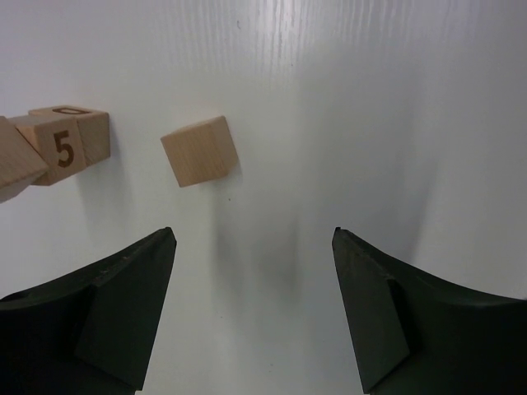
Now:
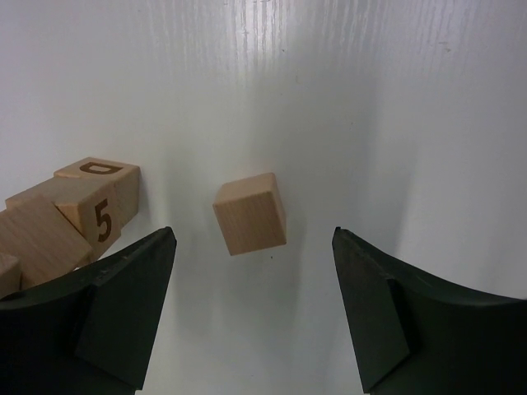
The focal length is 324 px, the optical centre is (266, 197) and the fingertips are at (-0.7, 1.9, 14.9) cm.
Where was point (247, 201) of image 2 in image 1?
[189, 134]
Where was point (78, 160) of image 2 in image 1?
[54, 106]
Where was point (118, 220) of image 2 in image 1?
[82, 153]
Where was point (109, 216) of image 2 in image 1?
[71, 147]
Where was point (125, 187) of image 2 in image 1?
[91, 127]
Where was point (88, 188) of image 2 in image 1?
[50, 118]
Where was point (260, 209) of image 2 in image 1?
[201, 141]
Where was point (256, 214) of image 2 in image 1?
[198, 147]
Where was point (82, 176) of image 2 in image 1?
[51, 114]
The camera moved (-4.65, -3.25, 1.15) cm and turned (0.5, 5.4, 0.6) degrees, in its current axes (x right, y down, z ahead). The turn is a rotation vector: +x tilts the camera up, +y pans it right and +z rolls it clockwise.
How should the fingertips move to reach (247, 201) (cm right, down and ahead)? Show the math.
Same point in image 1: (189, 134)
Lens distortion: small
Corrected for the turn = (189, 134) rotated by (-0.5, -5.4, -0.6) degrees = (155, 136)
Disparity in x = 155 - 247 = -92 px
Pixels from centre = 155 - 266 = -111 px
Depth = (focal length · move right - pixels from centre · move ahead) / disparity = (324 · (-4.65) - (-111) · 1.15) / (-92) = (-1506.6 - (-127.65)) / (-92) = -1378.95 / (-92) = 15.0 cm
Right of the camera = (x - centre x) · depth / focal length = (247 - 266) · 15.0 / 324 = -0.9 cm
Down from the camera = (y - centre y) · depth / focal length = (201 - 197) · 15.0 / 324 = 0.2 cm
Offset = (right, down, depth) - fingertips = (-0.9, 0.2, 15.0) - (-0.7, 1.9, 14.9) = (-0.2, -1.7, 0.1) cm
Would the fingertips close on that exact spot? maybe
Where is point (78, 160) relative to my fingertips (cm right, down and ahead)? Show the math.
Same point in image 1: (54, 106)
Lens distortion: small
Corrected for the turn = (54, 106) rotated by (-0.5, -5.4, -0.6) degrees = (7, 105)
Disparity in x = 7 - 78 = -71 px
Pixels from centre = 7 - 266 = -259 px
Depth = (focal length · move right - pixels from centre · move ahead) / disparity = (324 · (-4.65) - (-259) · 1.15) / (-71) = (-1506.6 - (-297.85)) / (-71) = -1208.75 / (-71) = 17.0 cm
Right of the camera = (x - centre x) · depth / focal length = (78 - 266) · 17.0 / 324 = -9.9 cm
Down from the camera = (y - centre y) · depth / focal length = (160 - 197) · 17.0 / 324 = -1.9 cm
Offset = (right, down, depth) - fingertips = (-9.9, -1.9, 17.0) - (-0.7, 1.9, 14.9) = (-9.2, -3.8, 2.1) cm
Would the fingertips close on that exact spot? no
